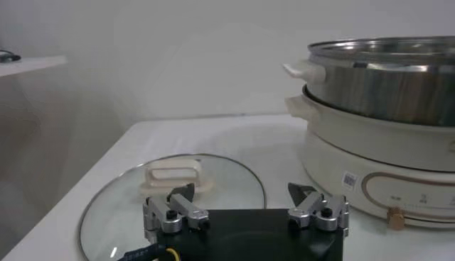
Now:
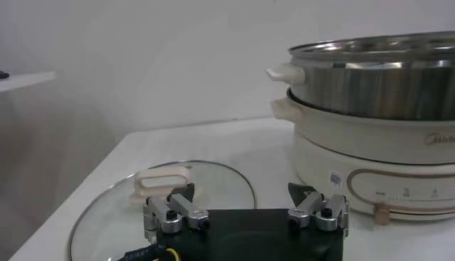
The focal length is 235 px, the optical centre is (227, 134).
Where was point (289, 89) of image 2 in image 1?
[305, 87]
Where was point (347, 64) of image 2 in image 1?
[368, 65]
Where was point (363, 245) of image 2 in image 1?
[374, 248]
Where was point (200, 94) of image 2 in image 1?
[211, 87]
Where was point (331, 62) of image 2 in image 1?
[352, 61]
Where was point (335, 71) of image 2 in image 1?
[357, 71]
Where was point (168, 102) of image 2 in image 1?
[178, 94]
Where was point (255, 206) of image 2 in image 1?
[265, 204]
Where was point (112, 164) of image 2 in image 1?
[121, 153]
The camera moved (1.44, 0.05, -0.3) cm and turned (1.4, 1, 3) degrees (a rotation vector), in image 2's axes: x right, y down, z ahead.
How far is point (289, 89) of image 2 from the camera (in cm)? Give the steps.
Same point in image 1: (305, 87)
Lens distortion: small
Without the rotation = (305, 87) rotated by (-1.4, -1, -3) degrees = (298, 89)
Disparity in x = 298 - 289 = 9 px, too small to triangulate
Depth ≈ 39.8 cm
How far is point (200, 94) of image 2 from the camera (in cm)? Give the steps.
Same point in image 1: (211, 87)
Lens distortion: small
Without the rotation = (211, 87) rotated by (-1.4, -1, -3) degrees = (205, 94)
Disparity in x = 205 - 200 = 5 px, too small to triangulate
Depth ≈ 70.2 cm
